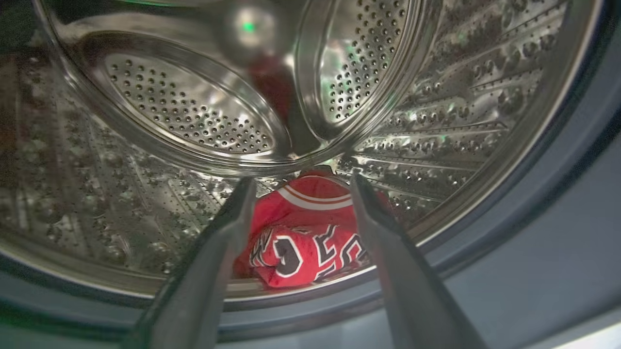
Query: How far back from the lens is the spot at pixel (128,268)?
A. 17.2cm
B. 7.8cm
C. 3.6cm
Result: A
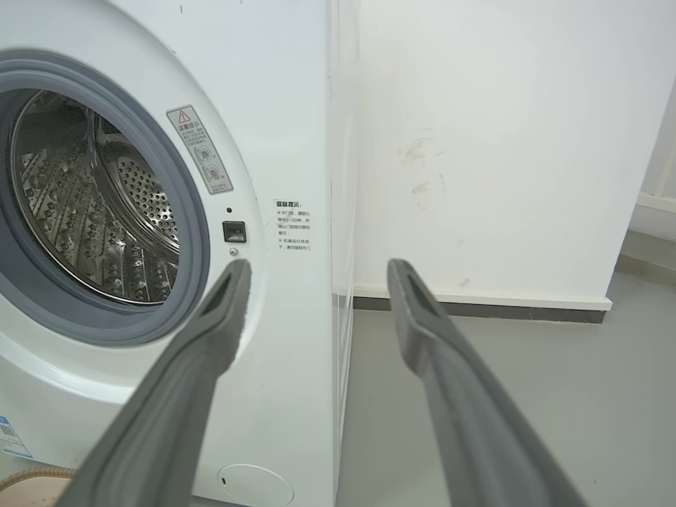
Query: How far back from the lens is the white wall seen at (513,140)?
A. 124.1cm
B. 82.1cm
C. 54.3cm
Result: B
